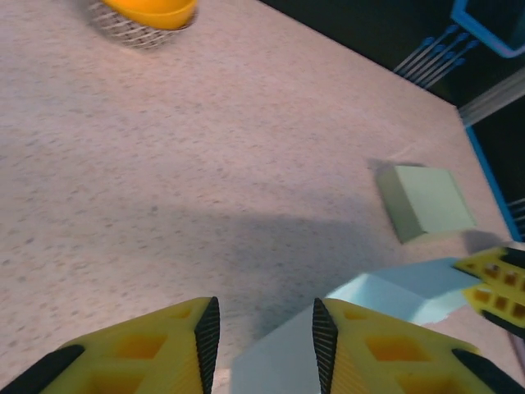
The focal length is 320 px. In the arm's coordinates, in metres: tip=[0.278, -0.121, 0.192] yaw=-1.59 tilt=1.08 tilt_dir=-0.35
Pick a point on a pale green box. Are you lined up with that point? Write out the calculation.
Pale green box: at (425, 205)
Spot straight below the gripper: (135, 350)
Gap right in the image: about 0.347 m
Gap up in the image: about 0.199 m
Image right, in the arm's axes = (cos(yaw), sin(yaw)) = (cos(-1.59), sin(-1.59)) = (-0.019, -1.000)
Image up, in the arm's axes = (-sin(yaw), cos(yaw)) = (1.000, -0.019)
Move = gap right * image right + gap up * image up = 0.347 * (-0.019, -1.000) + 0.199 * (1.000, -0.019) = (0.192, -0.351) m
Target = tip + move = (0.278, -0.121) + (0.192, -0.351) = (0.470, -0.472) m
Distance to move = sqrt(0.192^2 + (-0.351)^2) = 0.400 m
Lined up (within 0.02 m)? 0.400 >= 0.02, so no
